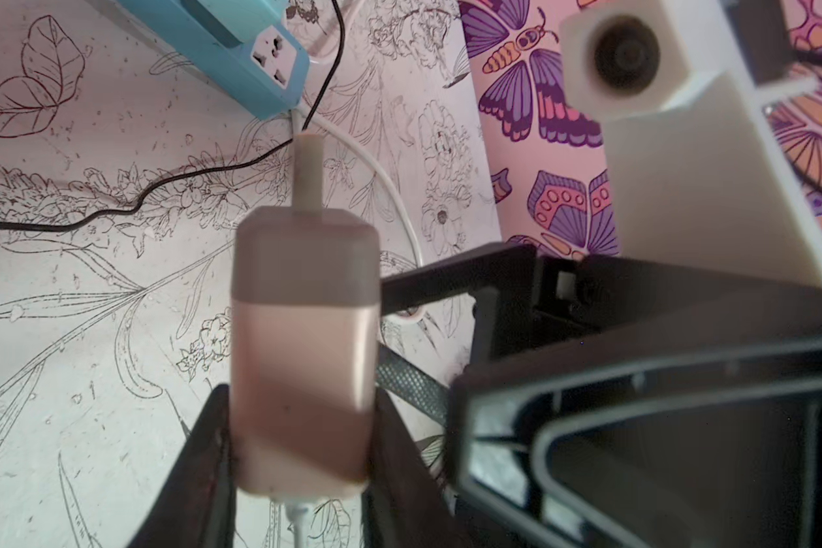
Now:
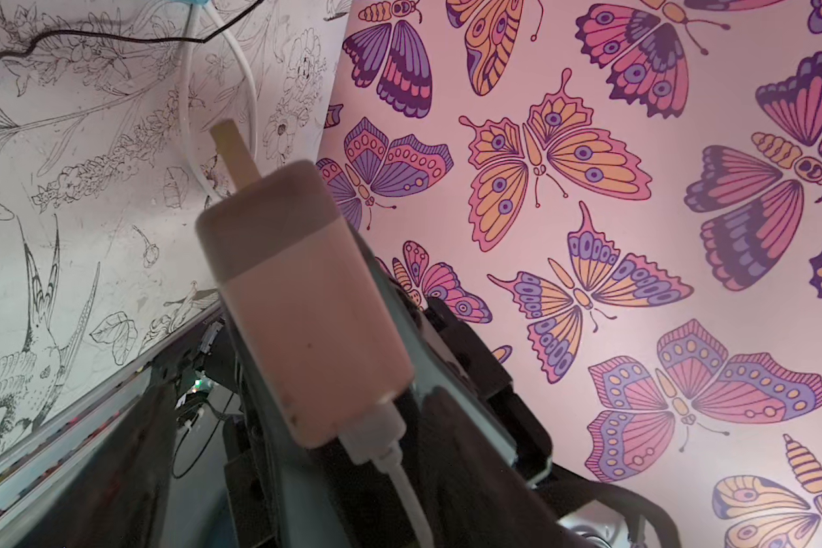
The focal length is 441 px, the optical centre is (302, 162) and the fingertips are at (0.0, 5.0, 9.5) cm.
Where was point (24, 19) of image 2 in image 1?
[127, 180]
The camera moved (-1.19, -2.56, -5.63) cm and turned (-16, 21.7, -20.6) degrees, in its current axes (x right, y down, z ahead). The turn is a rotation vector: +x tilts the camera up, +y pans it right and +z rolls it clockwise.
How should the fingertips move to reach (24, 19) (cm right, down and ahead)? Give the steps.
Match in image 1: (127, 180)
Lens distortion: small
With the camera's turn undone = (127, 180) rotated by (16, -21.7, 20.6) degrees = (-97, -81)
Parallax in x = -97 - 24 = -121 px
Pixels from centre = -97 - 302 = -399 px
Depth = (focal length · move right - pixels from centre · move ahead) / parallax = (441 · (-1.19) - (-399) · (-5.63)) / (-121) = (-524.79 - 2246.37) / (-121) = -2771.16 / (-121) = 22.9 cm
Right of the camera ≈ -14.4 cm
Down from the camera ≈ -7.0 cm
Offset = (right, down, depth) - fingertips = (-14.4, -7.0, 22.9) - (0.0, 5.0, 9.5) = (-14.4, -12.0, 13.4) cm
Would closing now pinch that exact spot? no
